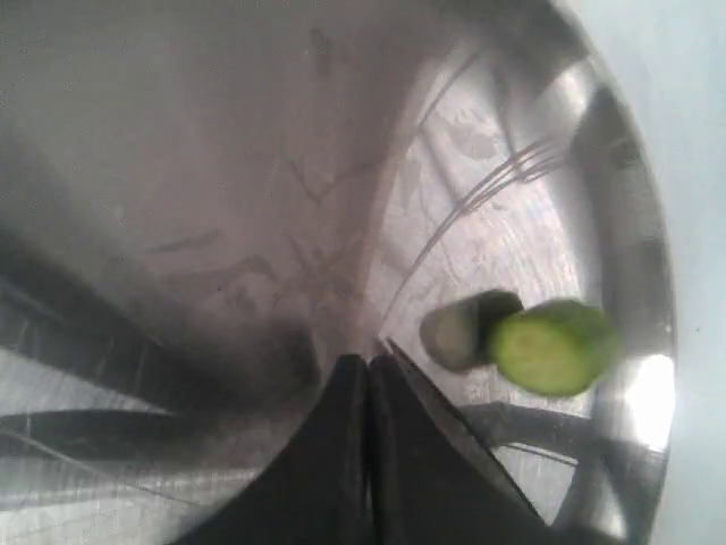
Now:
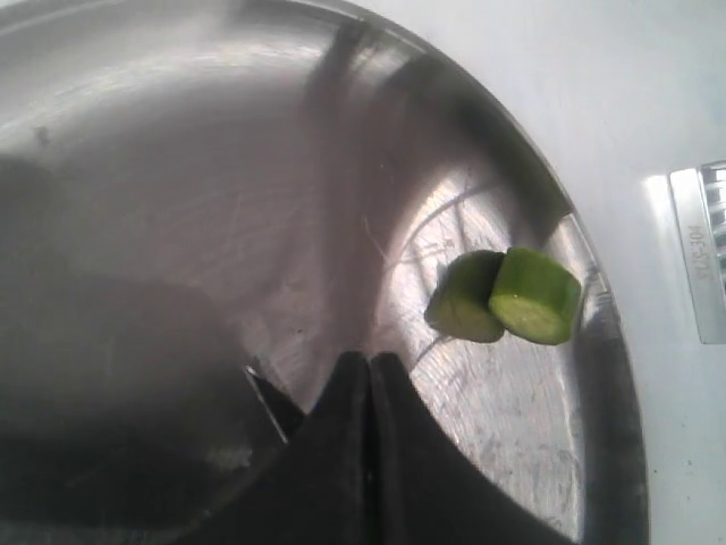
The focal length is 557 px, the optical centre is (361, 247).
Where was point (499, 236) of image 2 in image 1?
[483, 109]
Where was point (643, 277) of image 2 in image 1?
[697, 105]
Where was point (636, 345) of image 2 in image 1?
[679, 193]
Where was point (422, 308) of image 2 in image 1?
moved
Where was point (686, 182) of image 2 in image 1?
out of view
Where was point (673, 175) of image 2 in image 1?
out of view
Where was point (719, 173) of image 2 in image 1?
out of view
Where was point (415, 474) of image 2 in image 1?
on the gripper
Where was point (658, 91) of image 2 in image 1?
out of view
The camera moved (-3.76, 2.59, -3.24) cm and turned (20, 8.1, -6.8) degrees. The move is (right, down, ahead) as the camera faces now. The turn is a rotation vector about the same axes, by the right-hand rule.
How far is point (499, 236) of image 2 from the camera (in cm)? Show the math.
Match in image 1: (483, 109)
Lens distortion: small
Without the rotation = (483, 109) rotated by (-20, -8.1, 6.8) degrees = (404, 317)
Parallax in x = 404 − 499 = -95 px
Pixels from centre = 404 − 361 = 43 px
Depth = (focal length × move right − pixels from centre × move ahead) / parallax = (557 × (-3.76) − 43 × (-3.24)) / (-95) = (-2094.32 − (-139.32)) / (-95) = -1955 / (-95) = 20.6 cm
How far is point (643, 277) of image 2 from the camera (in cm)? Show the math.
Match in image 1: (697, 105)
Lens distortion: small
Without the rotation = (697, 105) rotated by (-20, -8.1, 6.8) degrees = (595, 338)
Parallax in y = 338 − 277 = 61 px
Pixels from centre = 338 − 247 = 91 px
Depth = (focal length × move down − pixels from centre × move ahead) / parallax = (557 × 2.59 − 91 × (-3.24)) / 61 = (1442.63 − (-294.84)) / 61 = 1737.47 / 61 = 28.5 cm
